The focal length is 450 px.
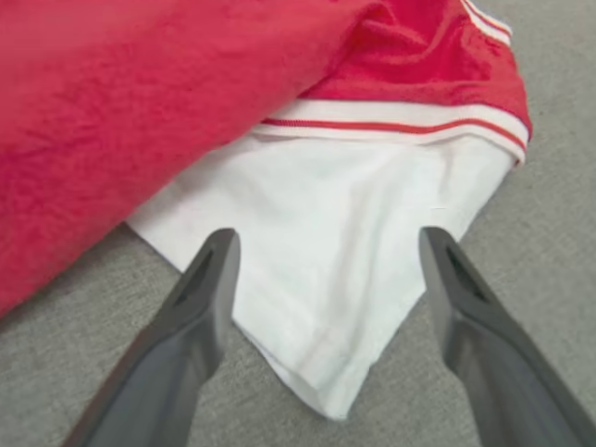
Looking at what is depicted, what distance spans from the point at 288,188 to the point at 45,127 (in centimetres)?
7.7

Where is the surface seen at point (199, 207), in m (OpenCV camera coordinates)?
(-0.034, -0.006, 0.162)

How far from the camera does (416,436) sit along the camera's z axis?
0.447 ft

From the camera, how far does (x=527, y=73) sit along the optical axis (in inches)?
9.25

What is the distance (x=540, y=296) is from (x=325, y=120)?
0.109 meters

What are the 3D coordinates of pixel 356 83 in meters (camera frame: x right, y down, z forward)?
(0.026, -0.061, 0.193)

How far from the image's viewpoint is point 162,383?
0.072 metres

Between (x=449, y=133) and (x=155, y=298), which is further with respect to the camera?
(x=449, y=133)

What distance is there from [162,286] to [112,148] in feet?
0.148

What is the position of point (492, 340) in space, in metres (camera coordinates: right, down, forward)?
(0.033, 0.020, 0.075)

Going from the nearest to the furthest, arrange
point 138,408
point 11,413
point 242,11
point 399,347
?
point 138,408, point 11,413, point 399,347, point 242,11

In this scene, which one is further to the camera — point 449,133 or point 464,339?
point 449,133

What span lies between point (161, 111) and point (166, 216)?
0.117 feet

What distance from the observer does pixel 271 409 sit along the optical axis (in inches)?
5.33

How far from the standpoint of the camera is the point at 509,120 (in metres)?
0.172

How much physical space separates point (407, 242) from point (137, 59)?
10.7 centimetres

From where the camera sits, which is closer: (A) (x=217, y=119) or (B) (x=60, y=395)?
(B) (x=60, y=395)

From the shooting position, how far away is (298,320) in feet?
0.473

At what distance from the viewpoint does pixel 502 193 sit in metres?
0.187

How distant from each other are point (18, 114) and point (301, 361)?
0.354ft

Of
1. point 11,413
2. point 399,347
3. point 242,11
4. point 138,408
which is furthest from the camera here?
point 242,11

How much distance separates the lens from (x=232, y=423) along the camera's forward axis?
13.2 cm

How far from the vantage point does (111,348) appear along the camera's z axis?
13.7 centimetres
